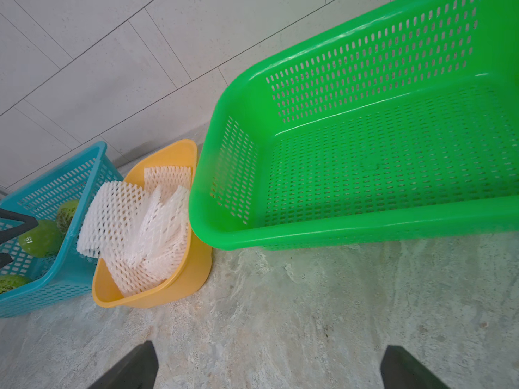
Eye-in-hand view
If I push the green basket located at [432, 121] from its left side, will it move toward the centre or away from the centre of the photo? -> away from the centre
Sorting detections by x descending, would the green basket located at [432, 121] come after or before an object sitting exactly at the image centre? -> before
